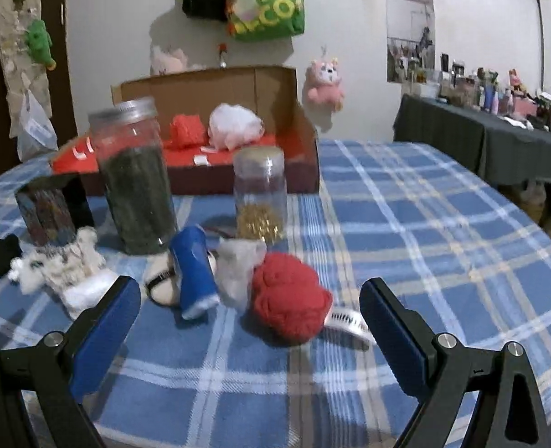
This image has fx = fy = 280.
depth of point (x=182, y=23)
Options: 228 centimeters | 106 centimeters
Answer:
106 centimeters
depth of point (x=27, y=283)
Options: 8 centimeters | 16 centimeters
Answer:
16 centimeters
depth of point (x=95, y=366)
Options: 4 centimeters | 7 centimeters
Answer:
7 centimeters
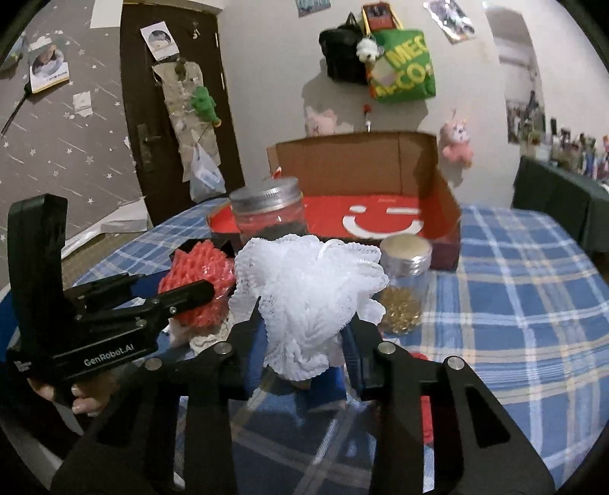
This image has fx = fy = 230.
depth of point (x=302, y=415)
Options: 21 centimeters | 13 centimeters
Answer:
13 centimeters
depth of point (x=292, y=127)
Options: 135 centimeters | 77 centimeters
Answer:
135 centimeters
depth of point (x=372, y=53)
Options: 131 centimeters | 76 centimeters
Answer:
76 centimeters
